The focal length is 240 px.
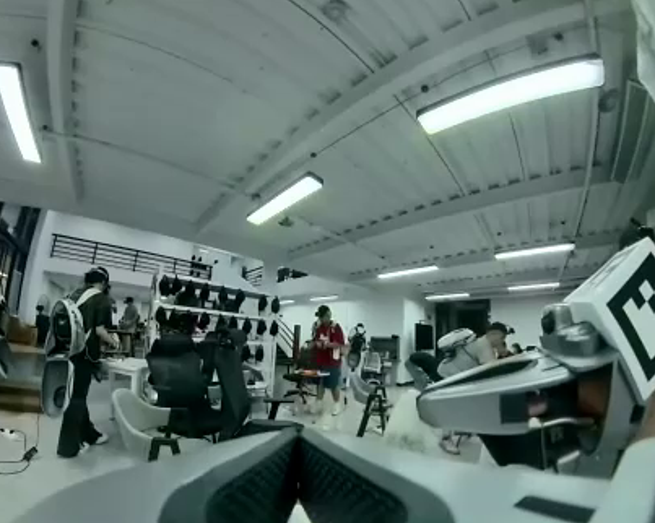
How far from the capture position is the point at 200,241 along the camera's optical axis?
3722 millimetres

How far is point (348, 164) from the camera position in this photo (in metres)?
2.507

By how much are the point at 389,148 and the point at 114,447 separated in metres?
3.685

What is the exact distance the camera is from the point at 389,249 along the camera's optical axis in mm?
4515

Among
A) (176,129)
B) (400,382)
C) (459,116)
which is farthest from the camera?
(400,382)

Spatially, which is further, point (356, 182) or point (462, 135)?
point (356, 182)

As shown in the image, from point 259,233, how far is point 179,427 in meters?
3.310

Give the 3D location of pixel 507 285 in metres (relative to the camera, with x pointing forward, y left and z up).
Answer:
(4.611, -3.738, -0.350)

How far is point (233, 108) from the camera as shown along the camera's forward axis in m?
1.778

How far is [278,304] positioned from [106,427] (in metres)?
2.917

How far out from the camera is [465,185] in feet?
8.774

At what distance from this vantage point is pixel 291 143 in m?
2.091

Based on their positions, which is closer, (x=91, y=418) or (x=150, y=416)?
(x=150, y=416)

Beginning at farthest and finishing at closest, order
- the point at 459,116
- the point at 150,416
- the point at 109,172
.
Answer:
the point at 109,172 > the point at 459,116 > the point at 150,416

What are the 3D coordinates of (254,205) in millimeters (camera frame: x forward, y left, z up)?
(3184, 953, 768)

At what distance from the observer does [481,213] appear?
3.148 metres

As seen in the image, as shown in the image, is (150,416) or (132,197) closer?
(150,416)

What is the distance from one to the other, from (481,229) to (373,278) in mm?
2089

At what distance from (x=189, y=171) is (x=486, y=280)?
562.7 centimetres

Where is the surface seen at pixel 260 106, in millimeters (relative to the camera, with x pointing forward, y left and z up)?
(1796, 484, 1250)

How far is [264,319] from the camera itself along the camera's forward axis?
3654mm

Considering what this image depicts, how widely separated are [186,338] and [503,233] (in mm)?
4534

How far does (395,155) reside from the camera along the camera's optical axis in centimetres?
234.9
